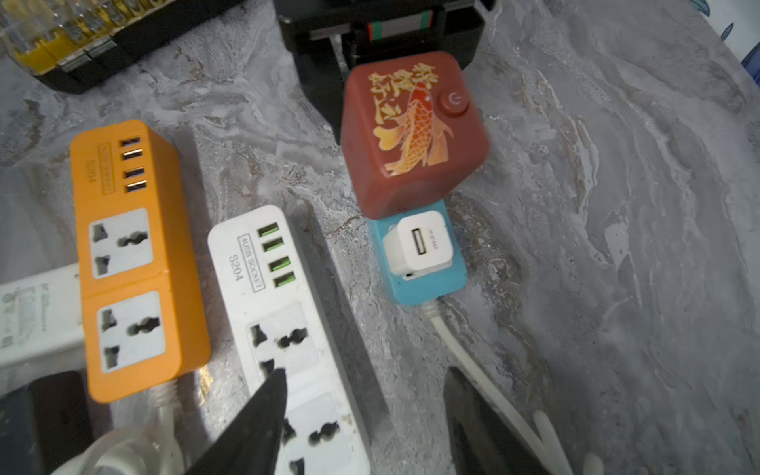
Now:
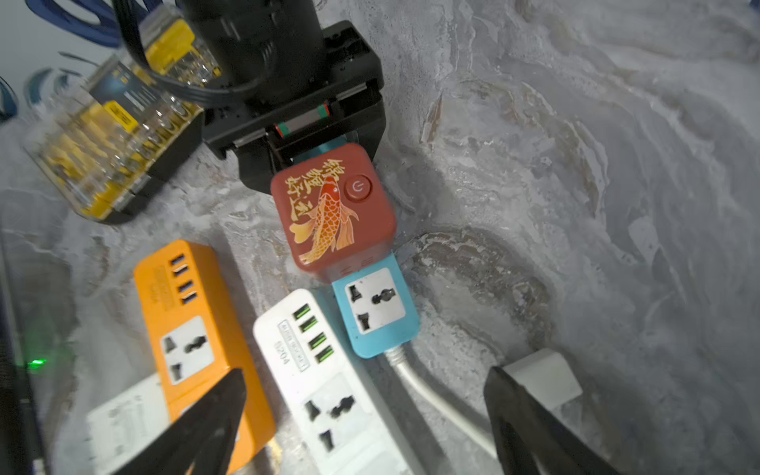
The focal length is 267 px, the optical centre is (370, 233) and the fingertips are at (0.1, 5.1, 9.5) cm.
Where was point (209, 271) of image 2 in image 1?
[167, 167]
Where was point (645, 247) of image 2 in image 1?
[616, 251]
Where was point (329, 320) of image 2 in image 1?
[297, 245]
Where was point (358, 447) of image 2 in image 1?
[302, 382]
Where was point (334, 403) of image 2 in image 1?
[284, 333]
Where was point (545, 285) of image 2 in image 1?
[520, 265]
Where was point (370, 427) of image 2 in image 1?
[319, 364]
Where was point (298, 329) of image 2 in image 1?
[260, 247]
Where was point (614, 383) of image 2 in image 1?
[565, 370]
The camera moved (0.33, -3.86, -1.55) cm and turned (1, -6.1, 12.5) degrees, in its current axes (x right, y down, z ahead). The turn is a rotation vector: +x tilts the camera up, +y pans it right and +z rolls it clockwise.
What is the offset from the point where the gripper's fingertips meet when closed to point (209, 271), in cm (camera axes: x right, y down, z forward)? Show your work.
Same point in image 1: (167, 167)
Lens distortion: small, but non-square pixels can throw off triangulation
Estimated depth ~ 21.6 cm
Right of the camera ~ -13.0 cm
Down from the camera ~ 2.9 cm
From the fingertips = (right, down, depth) - fingertips = (-13.0, 2.9, 21.6) - (0.1, 5.1, 9.5) = (-13.1, -2.2, 12.1) cm
Is that point where the fingertips would close? no
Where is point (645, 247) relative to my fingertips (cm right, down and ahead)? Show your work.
Same point in image 1: (616, 251)
Lens distortion: small
Corrected for the turn = (616, 251) rotated by (-1, 6.1, -12.5) degrees = (673, 195)
Parallax in y = 195 - 247 = -52 px
Pixels from centre = 195 - 233 = -38 px
Depth = (focal length * move down - pixels from centre * move ahead) / parallax = (267 * (-3.86) - (-38) * (-1.55)) / (-52) = (-1030.62 - 58.9) / (-52) = -1089.52 / (-52) = 21.0 cm
Right of the camera ~ 21.8 cm
Down from the camera ~ 1.0 cm
From the fingertips = (right, down, depth) - fingertips = (21.8, 1.0, 21.0) - (0.1, 5.1, 9.5) = (21.7, -4.1, 11.5) cm
Is that point where the fingertips would close? no
